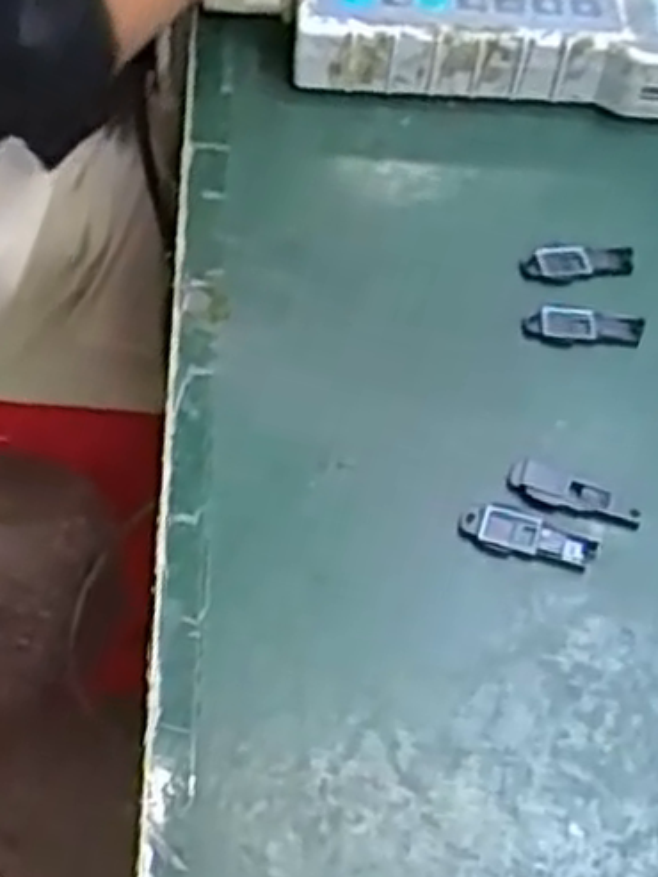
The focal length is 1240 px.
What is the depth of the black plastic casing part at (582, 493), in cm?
38.0
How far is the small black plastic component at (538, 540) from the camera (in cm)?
37.2
